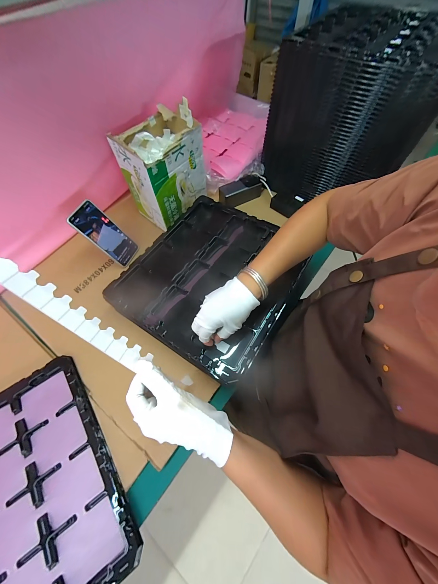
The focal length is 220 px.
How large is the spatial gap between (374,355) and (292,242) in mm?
206

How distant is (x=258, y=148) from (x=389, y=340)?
0.75m

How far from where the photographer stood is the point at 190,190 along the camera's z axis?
61.9 centimetres

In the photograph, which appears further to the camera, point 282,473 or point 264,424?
point 264,424

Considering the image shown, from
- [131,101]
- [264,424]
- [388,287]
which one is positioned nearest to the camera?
[388,287]

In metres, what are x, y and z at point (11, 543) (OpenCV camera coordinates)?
(-0.324, 0.392, 0.341)

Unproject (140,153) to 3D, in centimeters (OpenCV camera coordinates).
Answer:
(-19.3, -34.2, 53.7)

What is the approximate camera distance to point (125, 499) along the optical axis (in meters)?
0.36

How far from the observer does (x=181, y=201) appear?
614 millimetres

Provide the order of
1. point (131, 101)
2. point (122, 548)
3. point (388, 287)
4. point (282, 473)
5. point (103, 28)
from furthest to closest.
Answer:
point (131, 101) > point (103, 28) > point (122, 548) > point (282, 473) > point (388, 287)

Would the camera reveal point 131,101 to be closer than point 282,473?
No

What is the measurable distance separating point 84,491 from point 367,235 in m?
0.61

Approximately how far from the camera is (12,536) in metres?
0.34

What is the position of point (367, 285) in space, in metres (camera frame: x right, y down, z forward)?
(0.180, -0.008, 0.266)

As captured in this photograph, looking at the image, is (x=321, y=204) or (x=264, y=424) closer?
(x=321, y=204)

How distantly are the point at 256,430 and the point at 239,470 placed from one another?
0.27m

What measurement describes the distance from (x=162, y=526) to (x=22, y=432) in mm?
879

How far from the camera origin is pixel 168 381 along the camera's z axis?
0.872 ft

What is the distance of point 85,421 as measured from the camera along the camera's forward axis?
1.357 ft

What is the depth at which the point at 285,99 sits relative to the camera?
0.63 metres

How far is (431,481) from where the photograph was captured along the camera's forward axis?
0.18 meters

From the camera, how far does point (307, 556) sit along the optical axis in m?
0.26

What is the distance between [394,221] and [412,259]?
6.5 centimetres
